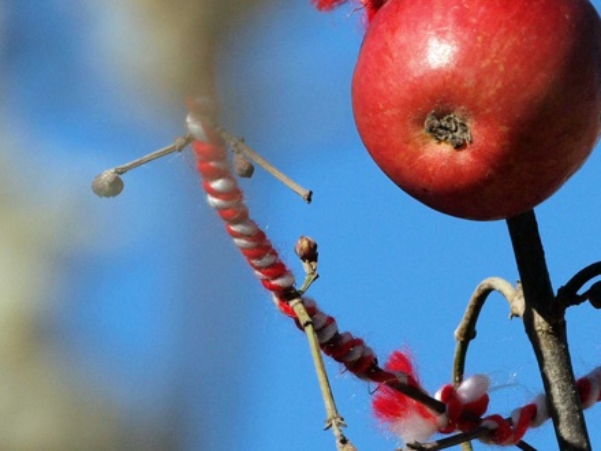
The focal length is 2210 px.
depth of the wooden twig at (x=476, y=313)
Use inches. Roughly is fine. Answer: Maybe 21 in.
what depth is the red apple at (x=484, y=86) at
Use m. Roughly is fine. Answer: It's 0.45 m away.
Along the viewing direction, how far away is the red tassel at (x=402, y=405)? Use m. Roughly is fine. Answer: That's 0.52 m.
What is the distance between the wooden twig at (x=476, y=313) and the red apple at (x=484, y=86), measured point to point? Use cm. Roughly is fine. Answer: Roughly 10 cm.
